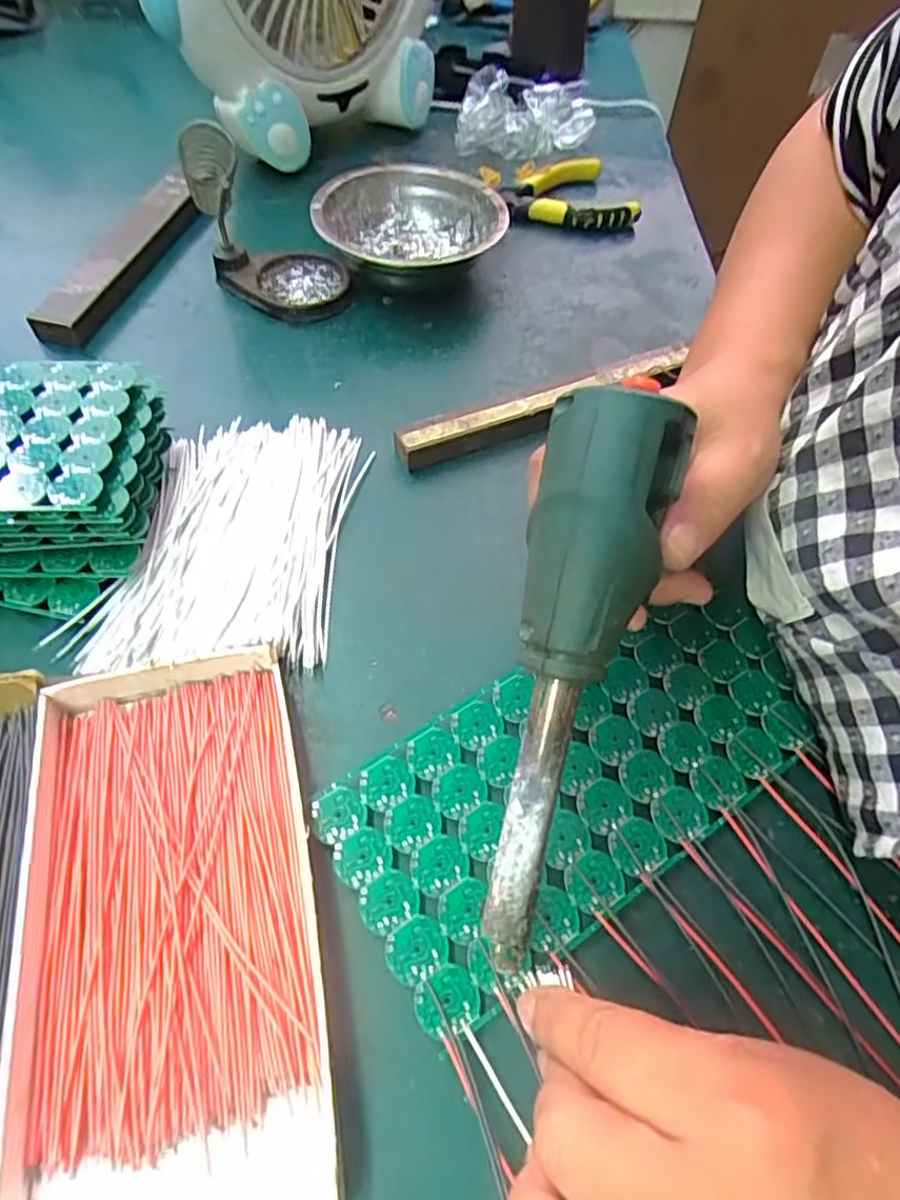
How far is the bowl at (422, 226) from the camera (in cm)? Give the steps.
Edge pixels: (311, 223), (510, 223)
Real span: about 13.3 cm
Span in pixels = 510 - 311 = 199 px
Focal length: about 650 px
Depth = focal length * real span / span in pixels = 650 * 13.3 / 199 = 43.4 cm
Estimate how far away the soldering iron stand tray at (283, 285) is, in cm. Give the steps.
Edge pixels: (216, 280), (351, 285)
Real span: about 8.8 cm
Span in pixels = sqrt((351 - 216)^2 + (285 - 280)^2) = 135 px
Depth = focal length * real span / span in pixels = 650 * 8.8 / 135 = 42.4 cm
